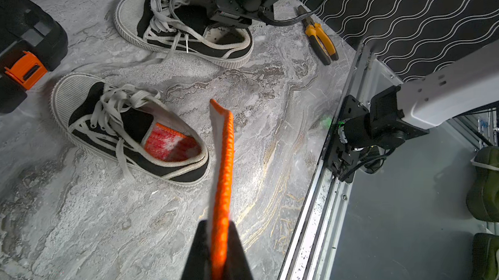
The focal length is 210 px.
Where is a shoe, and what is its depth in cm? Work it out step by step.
Position in the image: (118, 121)
Endpoints: (62, 78), (201, 179)
Apparent size = sqrt((201 - 62)^2 + (179 - 78)^2) = 172 px
Actual size ≈ 23.2 cm
Depth = focal length * actual size / apparent size = 210 * 23.2 / 172 = 28.3 cm
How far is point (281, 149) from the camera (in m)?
0.41
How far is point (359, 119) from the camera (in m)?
0.43
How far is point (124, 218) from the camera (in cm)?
29.6
